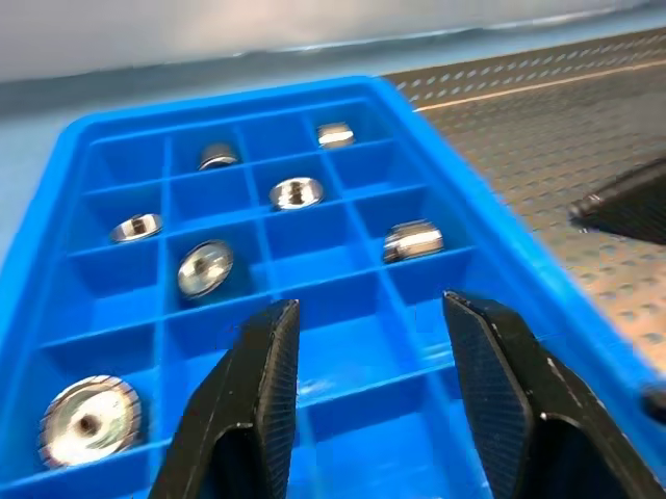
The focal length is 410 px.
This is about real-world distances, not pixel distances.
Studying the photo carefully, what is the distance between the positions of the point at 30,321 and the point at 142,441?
66mm

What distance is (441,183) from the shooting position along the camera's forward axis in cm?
22.6

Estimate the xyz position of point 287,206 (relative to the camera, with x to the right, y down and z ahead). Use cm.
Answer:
(-2.8, -2.8, 25.1)

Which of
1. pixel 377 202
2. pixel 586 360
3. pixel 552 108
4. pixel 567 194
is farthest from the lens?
pixel 552 108

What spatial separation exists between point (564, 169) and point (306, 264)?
22.3 centimetres

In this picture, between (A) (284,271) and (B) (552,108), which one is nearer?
(A) (284,271)

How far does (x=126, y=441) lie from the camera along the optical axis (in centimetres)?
15.6

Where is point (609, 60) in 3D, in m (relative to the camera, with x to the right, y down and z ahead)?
(0.304, -0.213, 0.446)

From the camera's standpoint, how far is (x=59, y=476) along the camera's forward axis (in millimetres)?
136

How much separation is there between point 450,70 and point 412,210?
0.825ft

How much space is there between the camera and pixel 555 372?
6.8 centimetres

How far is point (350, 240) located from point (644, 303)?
165 mm

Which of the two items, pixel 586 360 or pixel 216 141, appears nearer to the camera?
pixel 586 360

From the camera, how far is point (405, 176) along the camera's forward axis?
266 millimetres

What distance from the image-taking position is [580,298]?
15.7cm

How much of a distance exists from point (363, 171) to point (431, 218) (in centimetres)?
6.7

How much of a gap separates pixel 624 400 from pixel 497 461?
0.093m

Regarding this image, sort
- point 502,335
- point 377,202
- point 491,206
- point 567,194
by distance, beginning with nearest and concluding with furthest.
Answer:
point 502,335 → point 491,206 → point 377,202 → point 567,194

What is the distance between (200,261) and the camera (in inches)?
8.48

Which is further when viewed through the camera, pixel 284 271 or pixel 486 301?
pixel 284 271

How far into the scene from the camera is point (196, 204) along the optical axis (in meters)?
0.264

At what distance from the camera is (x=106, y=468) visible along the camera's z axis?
0.142 m

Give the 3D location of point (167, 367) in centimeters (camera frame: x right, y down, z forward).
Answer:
(-7.0, 4.8, 17.0)
